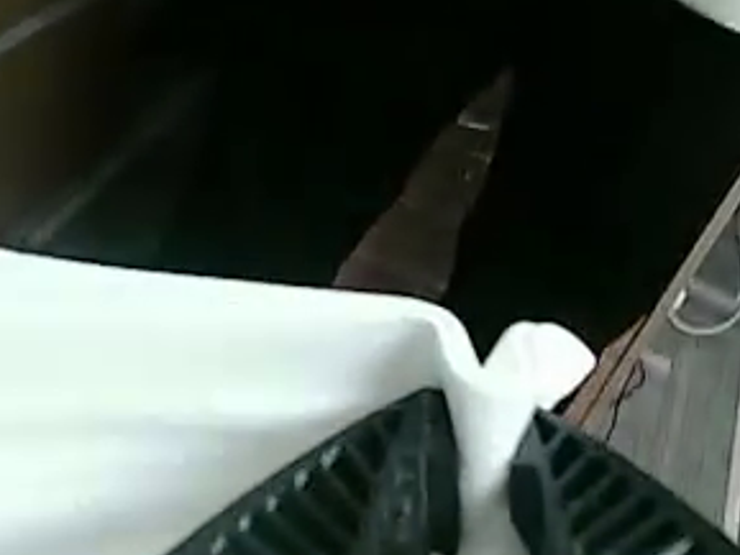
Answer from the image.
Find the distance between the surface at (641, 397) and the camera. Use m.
About 1.527m
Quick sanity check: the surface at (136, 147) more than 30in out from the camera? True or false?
True
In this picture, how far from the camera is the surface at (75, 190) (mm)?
About 1726mm
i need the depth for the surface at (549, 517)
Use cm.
About 11.4cm
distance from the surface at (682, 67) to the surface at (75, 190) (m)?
About 1.248m
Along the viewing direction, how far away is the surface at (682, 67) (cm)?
About 62.5cm
